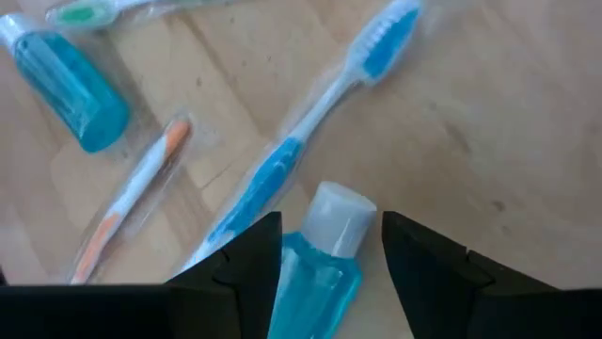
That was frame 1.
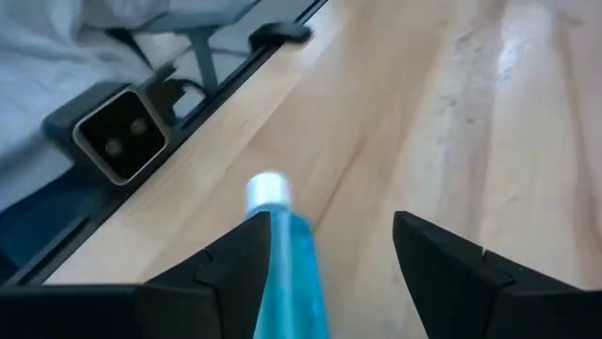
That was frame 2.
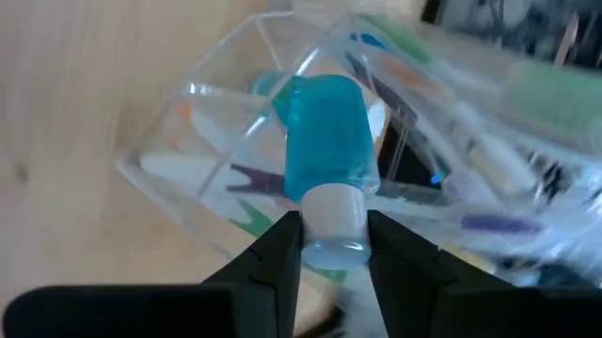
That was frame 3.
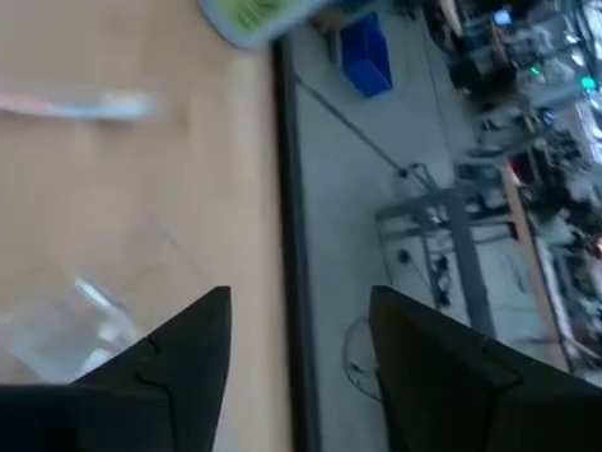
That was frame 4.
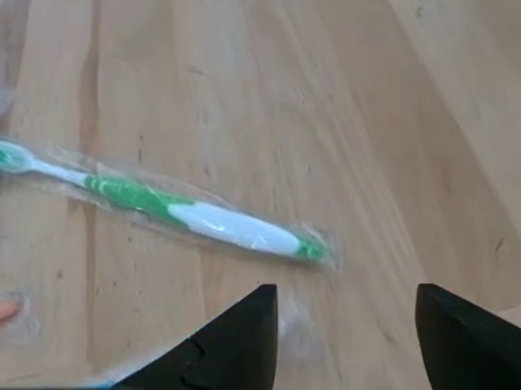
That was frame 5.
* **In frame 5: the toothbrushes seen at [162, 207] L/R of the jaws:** Left
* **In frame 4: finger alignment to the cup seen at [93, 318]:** Left 10.6 cm and down 7.3 cm
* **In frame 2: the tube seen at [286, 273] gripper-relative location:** Left 1.7 cm, down 2.5 cm and forward 0.4 cm
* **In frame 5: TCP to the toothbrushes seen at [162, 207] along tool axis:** 9.4 cm
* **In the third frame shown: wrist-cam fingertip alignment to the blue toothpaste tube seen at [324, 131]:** Left 0.3 cm and up 3.1 cm
